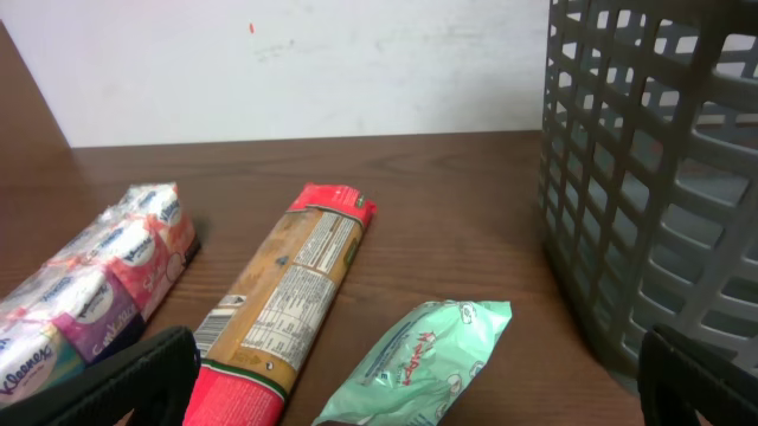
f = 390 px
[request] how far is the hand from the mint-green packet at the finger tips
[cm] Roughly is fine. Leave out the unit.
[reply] 14
